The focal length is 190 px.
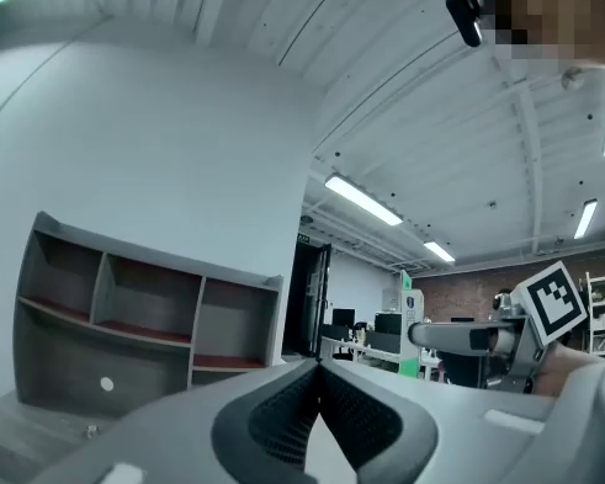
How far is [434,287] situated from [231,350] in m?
4.898

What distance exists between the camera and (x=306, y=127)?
43.73 inches

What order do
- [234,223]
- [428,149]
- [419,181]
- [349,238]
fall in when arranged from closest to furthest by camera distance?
[234,223] < [428,149] < [419,181] < [349,238]

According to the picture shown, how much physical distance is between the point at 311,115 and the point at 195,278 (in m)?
1.234

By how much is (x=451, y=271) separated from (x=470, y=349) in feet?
16.200

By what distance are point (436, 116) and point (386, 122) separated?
1.508ft

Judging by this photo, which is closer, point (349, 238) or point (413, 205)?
point (413, 205)

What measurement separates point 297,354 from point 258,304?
10.379ft

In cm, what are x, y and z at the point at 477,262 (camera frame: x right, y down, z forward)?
(407.6, 36.9, 327.9)

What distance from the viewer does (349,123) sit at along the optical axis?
5.248ft

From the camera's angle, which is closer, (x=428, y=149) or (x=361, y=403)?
(x=361, y=403)

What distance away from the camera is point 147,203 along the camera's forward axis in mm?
573

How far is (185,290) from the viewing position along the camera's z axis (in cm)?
57.3

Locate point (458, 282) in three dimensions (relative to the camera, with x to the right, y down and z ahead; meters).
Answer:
(3.654, 0.859, 3.423)

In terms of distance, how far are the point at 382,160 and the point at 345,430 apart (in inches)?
88.43

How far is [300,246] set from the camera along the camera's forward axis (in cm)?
364.6

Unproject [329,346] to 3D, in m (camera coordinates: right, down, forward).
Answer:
(0.509, 2.021, 3.200)

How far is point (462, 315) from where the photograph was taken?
3082mm

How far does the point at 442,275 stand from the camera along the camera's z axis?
3799 mm

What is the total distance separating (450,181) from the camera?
6.098 feet

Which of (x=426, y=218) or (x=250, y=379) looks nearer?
(x=250, y=379)

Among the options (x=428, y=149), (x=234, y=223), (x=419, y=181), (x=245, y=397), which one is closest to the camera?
(x=245, y=397)

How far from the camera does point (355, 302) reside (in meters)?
3.689
